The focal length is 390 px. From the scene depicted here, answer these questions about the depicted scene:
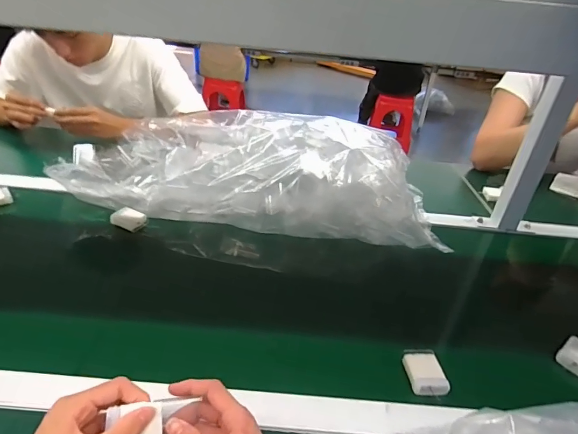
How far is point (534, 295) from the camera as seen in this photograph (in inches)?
45.51

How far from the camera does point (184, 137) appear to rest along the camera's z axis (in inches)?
34.50

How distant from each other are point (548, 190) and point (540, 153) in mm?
365

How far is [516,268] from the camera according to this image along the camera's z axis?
4.014ft

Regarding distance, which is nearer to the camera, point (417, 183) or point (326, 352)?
point (326, 352)

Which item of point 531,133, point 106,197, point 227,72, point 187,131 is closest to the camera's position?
point 531,133

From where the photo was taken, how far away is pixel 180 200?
2.314ft

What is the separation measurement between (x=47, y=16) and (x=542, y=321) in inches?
51.51

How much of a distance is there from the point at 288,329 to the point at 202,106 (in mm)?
670

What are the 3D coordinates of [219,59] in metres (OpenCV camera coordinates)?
(-0.475, -1.082, 2.691)

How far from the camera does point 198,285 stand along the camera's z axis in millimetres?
747

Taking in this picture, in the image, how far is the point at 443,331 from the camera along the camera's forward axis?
96.2cm

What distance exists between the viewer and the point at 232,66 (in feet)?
8.932

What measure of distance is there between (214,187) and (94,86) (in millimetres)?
608

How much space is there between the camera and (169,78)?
40.90 inches

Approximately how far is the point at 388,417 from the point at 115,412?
282mm

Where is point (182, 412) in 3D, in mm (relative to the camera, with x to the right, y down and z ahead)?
(-102, 187, 376)

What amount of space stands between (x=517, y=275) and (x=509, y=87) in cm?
57.4

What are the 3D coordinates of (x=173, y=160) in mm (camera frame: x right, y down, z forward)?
(-237, -116, 804)

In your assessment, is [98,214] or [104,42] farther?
[104,42]

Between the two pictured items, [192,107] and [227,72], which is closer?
[192,107]

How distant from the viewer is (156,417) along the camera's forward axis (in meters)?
0.349

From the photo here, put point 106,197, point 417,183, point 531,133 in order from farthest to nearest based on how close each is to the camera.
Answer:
point 417,183 → point 106,197 → point 531,133
